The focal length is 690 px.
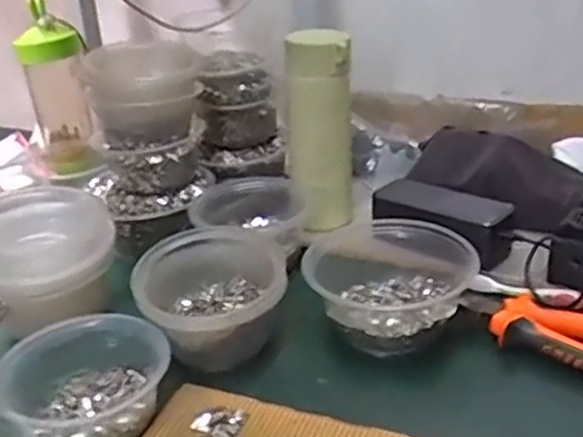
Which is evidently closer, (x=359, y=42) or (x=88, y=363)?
(x=88, y=363)

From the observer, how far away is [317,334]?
55.3 cm

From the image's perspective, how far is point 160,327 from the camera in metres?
0.503

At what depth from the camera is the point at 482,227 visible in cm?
60.0

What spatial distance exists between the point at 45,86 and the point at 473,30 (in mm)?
498

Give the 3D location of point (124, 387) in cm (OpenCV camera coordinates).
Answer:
(-12.1, 12.2, 50.2)

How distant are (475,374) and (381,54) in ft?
1.579

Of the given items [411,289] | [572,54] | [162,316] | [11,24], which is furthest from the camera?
[11,24]

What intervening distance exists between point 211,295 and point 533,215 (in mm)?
318

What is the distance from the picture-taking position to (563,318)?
1.723 ft

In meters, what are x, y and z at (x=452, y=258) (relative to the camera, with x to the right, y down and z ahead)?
(0.146, 0.036, 0.623)

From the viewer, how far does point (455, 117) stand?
799mm

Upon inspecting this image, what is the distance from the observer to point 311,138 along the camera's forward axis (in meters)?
0.692

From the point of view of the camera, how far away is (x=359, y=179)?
796mm

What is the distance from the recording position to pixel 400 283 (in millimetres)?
596

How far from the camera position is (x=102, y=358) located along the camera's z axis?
1.715 feet

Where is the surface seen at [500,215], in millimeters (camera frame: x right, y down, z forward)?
(185, -3, 611)

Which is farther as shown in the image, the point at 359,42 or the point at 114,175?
the point at 359,42

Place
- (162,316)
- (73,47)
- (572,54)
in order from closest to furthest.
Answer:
(162,316) → (572,54) → (73,47)

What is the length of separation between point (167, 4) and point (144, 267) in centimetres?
52.9

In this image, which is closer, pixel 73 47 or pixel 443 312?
pixel 443 312

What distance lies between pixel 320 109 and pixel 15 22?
582 millimetres

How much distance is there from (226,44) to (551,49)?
354 mm
